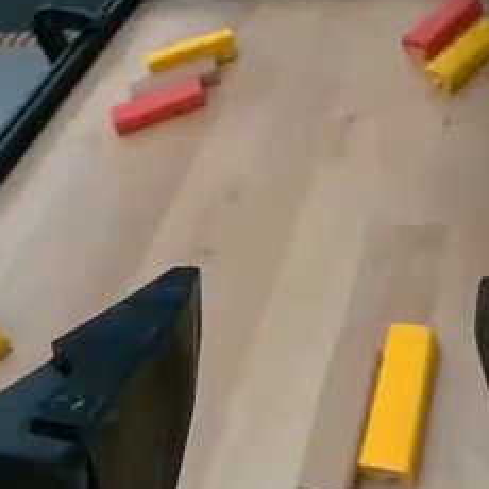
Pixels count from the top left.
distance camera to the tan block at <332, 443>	12.3 inches
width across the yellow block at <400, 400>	1.0 inches
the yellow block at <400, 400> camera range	12.6 inches
